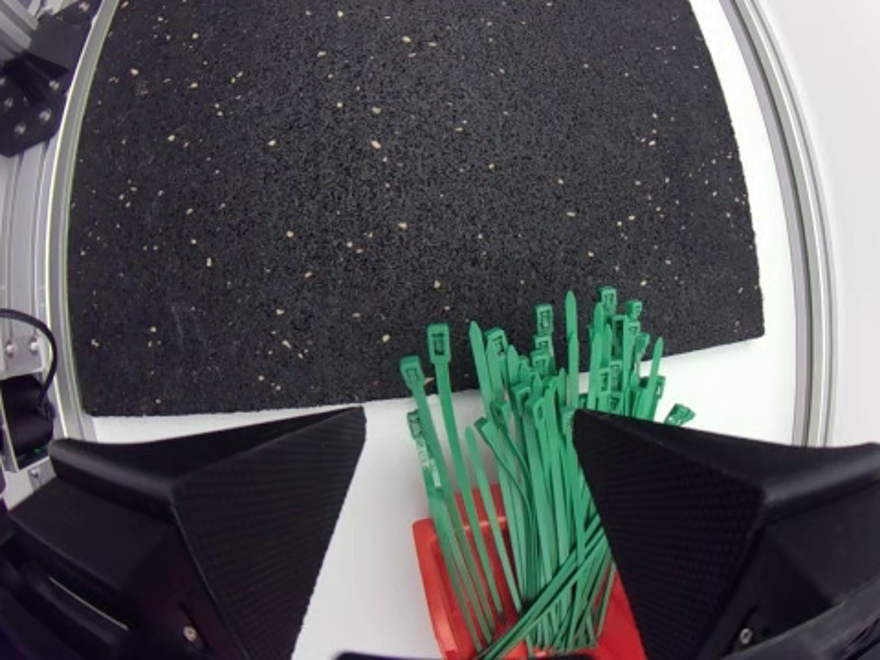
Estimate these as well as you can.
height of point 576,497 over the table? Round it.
8 cm
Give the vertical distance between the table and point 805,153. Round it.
4 cm
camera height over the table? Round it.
28 cm
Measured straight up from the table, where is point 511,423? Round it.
9 cm
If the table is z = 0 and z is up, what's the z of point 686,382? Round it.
0 cm
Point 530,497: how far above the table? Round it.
8 cm
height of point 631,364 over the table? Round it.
9 cm
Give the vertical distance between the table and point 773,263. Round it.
0 cm
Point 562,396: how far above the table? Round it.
9 cm
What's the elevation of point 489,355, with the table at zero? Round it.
10 cm
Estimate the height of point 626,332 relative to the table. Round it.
10 cm
